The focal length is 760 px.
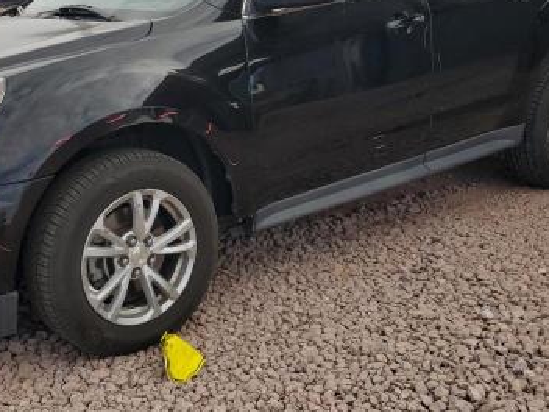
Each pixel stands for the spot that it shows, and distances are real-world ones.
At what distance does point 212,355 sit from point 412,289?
1001 mm

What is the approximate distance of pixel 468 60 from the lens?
398 cm

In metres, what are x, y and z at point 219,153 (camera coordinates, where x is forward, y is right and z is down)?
(3.09, -0.23, -0.21)

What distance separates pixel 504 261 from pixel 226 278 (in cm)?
131

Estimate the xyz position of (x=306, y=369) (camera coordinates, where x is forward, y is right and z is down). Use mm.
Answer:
(2914, 114, 600)

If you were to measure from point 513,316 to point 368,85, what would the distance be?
1.17 metres

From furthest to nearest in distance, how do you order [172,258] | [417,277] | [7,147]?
[417,277]
[172,258]
[7,147]

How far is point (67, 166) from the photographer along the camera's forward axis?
273 centimetres

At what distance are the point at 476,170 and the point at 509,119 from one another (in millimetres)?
765

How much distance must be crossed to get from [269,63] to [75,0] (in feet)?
3.75

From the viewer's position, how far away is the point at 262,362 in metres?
2.96

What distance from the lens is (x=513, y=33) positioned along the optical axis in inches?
165

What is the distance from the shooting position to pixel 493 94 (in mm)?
4179

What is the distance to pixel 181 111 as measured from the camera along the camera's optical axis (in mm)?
2920

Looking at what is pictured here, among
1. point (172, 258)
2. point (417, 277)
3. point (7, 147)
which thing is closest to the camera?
point (7, 147)

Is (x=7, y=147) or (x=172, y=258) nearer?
(x=7, y=147)

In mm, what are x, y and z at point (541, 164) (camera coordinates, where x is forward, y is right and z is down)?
(4510, 1519, -243)

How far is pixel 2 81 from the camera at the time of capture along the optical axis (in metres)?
2.61

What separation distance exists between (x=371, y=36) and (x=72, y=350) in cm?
191

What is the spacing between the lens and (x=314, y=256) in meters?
3.87

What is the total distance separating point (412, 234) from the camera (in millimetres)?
4102

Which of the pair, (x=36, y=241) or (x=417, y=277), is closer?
(x=36, y=241)
